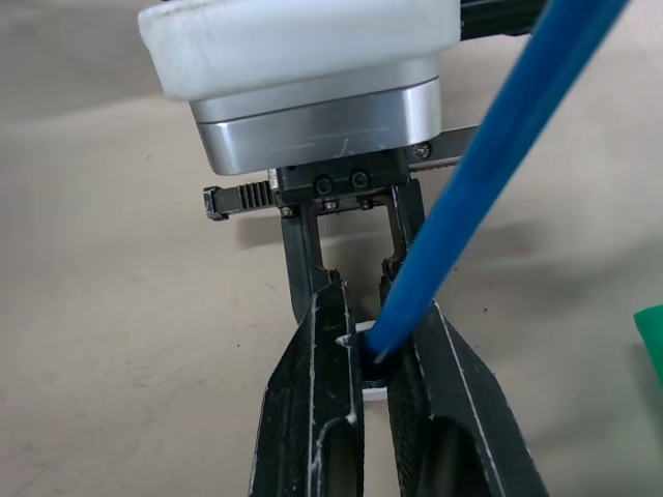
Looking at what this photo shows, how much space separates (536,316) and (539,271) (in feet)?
0.057

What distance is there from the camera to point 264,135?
73 mm

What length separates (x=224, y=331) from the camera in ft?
0.511

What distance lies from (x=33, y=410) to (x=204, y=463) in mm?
70

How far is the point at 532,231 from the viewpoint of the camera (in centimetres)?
15.8

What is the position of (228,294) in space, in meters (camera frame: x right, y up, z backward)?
(-0.039, -0.018, -0.161)

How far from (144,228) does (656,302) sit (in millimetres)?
201

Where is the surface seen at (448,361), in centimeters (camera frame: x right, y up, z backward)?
(2.0, -1.8, -6.6)

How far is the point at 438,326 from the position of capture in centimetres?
7.3

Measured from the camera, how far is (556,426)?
5.18 inches

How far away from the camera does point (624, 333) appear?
141 millimetres

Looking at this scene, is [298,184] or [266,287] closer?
[298,184]

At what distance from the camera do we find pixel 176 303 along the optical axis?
0.162 m

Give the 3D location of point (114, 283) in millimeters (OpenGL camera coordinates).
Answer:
(-88, -14, -168)

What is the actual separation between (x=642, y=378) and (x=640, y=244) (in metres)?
0.050

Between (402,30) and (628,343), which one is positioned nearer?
(402,30)

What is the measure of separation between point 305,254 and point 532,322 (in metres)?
0.085

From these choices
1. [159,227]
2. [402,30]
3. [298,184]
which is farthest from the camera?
[159,227]

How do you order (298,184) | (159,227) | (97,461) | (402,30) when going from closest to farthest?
(402,30) < (298,184) < (97,461) < (159,227)

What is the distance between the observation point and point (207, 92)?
6.4 centimetres

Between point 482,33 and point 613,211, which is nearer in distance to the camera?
point 482,33

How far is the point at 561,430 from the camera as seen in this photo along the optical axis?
13.1 centimetres
